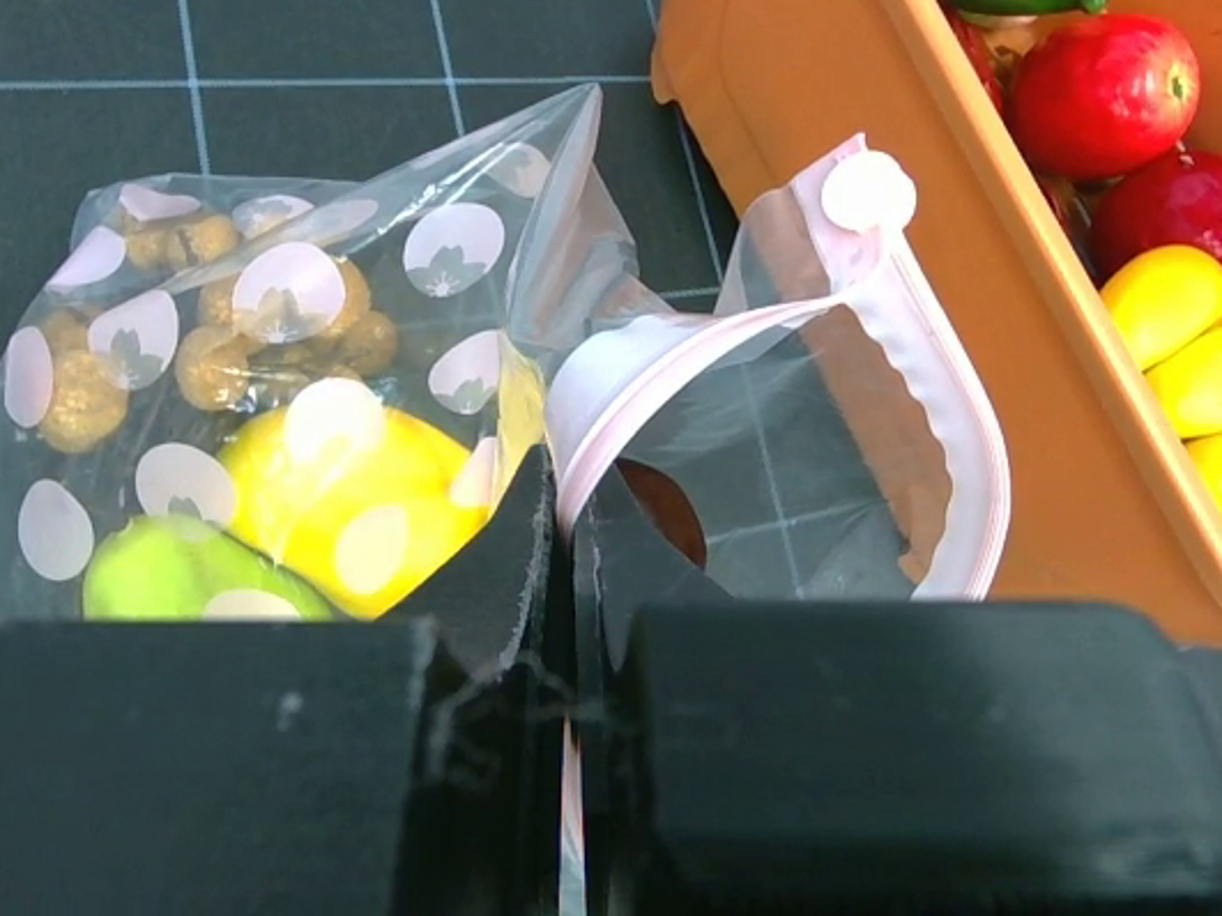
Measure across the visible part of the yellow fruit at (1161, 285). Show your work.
Physical span ≈ 3.6 cm
Opposite edges: (1142, 256), (1194, 337)
Span in pixels = √((1194 − 1142)² + (337 − 256)²) = 96 px
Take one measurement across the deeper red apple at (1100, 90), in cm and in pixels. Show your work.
Physical span ≈ 7.4 cm
Opposite edges: (1069, 27), (1138, 165)
Span in pixels = √((1138 − 1069)² + (165 − 27)²) = 154 px
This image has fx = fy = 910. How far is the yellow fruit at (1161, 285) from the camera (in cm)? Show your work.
Distance from the camera = focal length × physical span ÷ span in pixels = 910 × 3.6 ÷ 96 = 34.1 cm
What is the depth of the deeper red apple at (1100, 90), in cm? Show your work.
Distance from the camera = focal length × physical span ÷ span in pixels = 910 × 7.4 ÷ 154 = 43.7 cm
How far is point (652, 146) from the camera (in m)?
0.420
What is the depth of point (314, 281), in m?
0.311
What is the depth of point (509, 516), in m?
0.118
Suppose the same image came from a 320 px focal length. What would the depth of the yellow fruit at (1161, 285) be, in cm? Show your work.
Distance from the camera = focal length × physical span ÷ span in pixels = 320 × 3.6 ÷ 96 = 12.0 cm
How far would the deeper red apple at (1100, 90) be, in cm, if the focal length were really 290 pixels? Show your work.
Distance from the camera = focal length × physical span ÷ span in pixels = 290 × 7.4 ÷ 154 = 13.9 cm
